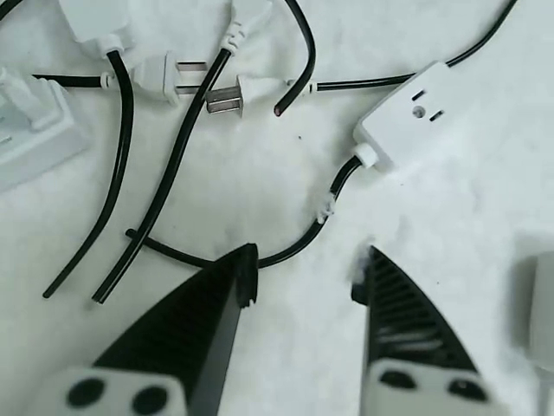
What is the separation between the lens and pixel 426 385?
2.95 inches

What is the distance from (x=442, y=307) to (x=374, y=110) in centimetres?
9.3

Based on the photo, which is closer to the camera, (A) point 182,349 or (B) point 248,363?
(A) point 182,349

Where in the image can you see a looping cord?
(325, 213)

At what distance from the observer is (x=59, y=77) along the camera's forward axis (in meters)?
0.195

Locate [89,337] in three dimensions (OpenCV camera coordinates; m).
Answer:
(-0.085, 0.057, 0.172)

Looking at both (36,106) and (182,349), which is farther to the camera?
(36,106)

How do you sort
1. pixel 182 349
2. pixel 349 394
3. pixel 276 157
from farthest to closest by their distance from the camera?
pixel 276 157 > pixel 349 394 > pixel 182 349

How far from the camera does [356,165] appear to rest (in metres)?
0.179

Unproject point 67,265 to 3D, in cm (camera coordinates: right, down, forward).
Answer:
(-9.6, 2.5, 17.4)

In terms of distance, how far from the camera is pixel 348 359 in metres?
0.170

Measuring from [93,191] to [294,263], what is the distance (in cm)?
10.2

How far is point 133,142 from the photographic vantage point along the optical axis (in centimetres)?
19.2

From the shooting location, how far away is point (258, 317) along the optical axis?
17.4 cm

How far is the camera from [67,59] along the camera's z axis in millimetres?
203

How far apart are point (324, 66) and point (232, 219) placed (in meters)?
0.092

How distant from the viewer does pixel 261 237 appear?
0.595 ft
